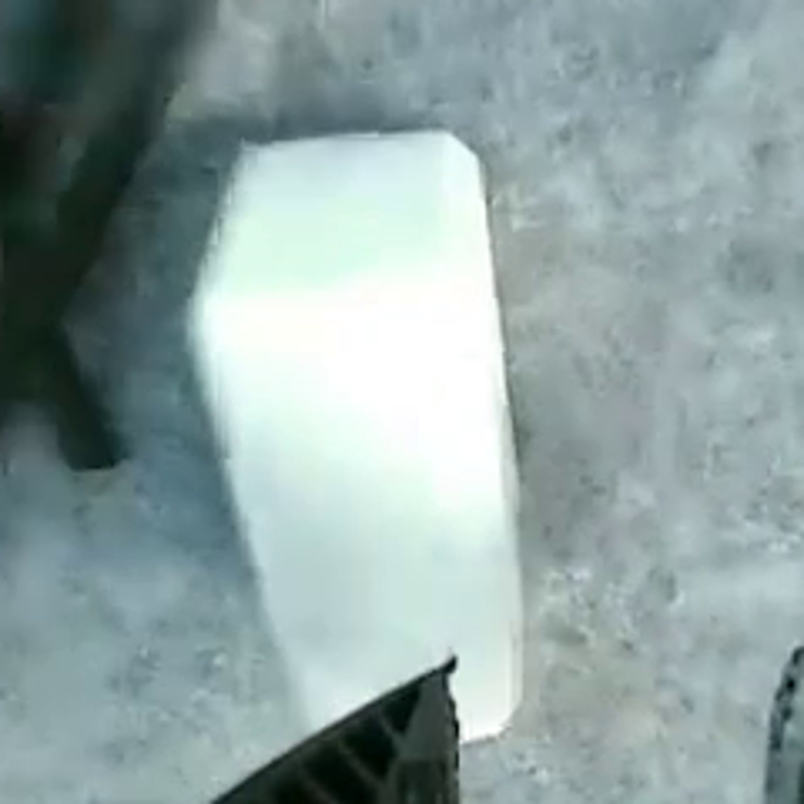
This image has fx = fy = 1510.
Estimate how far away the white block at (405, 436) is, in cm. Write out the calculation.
Actual span ≈ 3.0 cm
Opposite edges: (221, 456), (510, 426)
Span in pixels = √((510 - 221)² + (456 - 426)²) = 291 px
Distance from the camera = focal length · actual span / span in pixels = 1510 · 3.0 / 291 = 15.6 cm
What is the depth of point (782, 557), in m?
0.186
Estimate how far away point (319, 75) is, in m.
0.162
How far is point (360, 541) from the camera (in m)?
0.159
